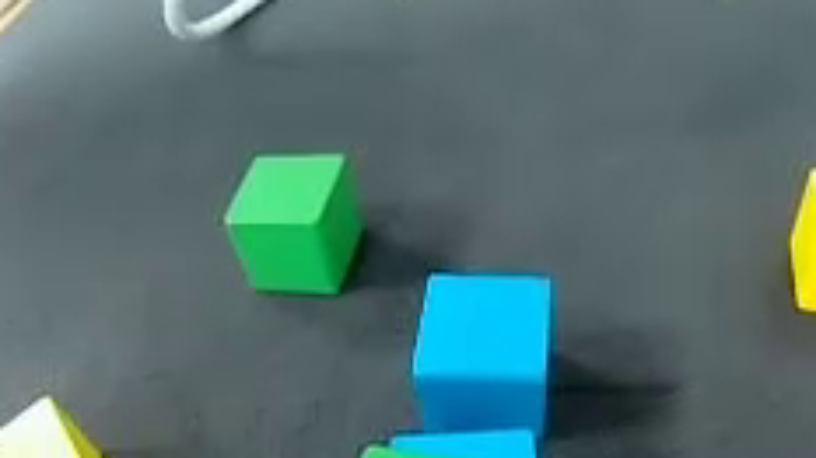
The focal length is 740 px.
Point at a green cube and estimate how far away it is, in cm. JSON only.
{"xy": [292, 218], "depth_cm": 20.1}
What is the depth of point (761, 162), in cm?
24.7
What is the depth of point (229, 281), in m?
0.226
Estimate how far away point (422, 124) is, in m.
0.273
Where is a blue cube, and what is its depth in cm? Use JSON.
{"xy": [485, 323], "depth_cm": 17.1}
